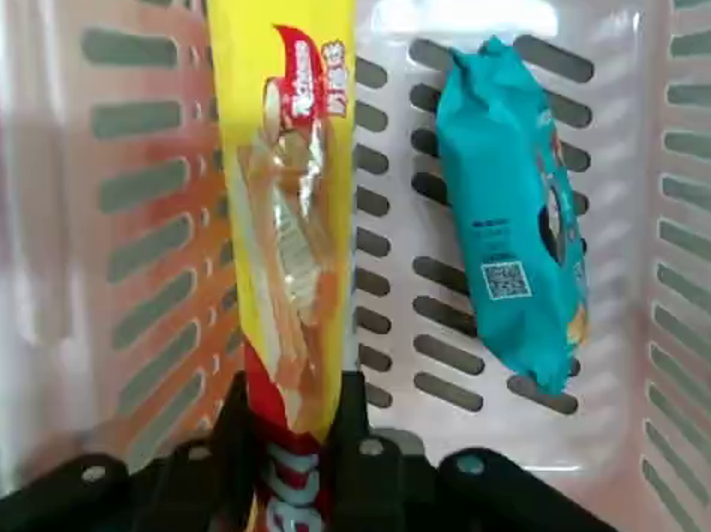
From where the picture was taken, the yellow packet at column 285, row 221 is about 4.8 inches away.
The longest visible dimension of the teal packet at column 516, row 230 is 4.9 inches.
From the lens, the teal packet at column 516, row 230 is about 7.8 inches away.
